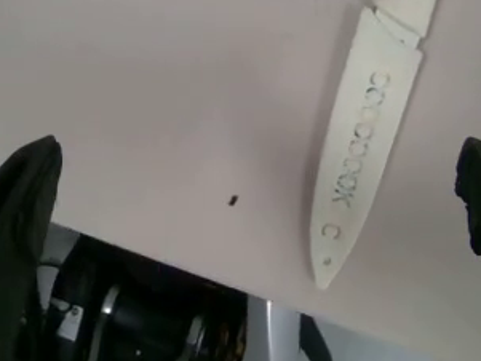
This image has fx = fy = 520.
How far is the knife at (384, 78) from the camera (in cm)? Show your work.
Actual span ≈ 2.7 cm
Edges: (345, 65), (412, 88)
Span in the image = sqrt((412 - 345)^2 + (88 - 65)^2) = 71 px
Depth = focal length * actual span / span in the image = 520 * 2.7 / 71 = 19.8 cm
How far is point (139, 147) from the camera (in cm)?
23.0
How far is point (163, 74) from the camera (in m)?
0.22
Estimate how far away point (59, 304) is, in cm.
93.1
